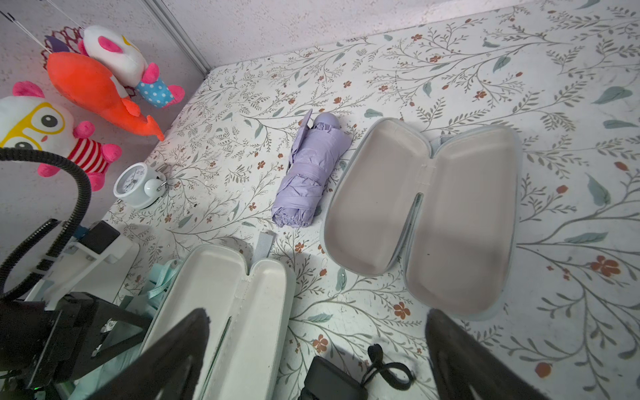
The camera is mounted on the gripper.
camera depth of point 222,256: 32 cm.
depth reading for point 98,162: 51 cm.
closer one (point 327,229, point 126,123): Point 327,229.
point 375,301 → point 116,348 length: 29 cm.
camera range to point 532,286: 19 cm.
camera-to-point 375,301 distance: 23 cm.
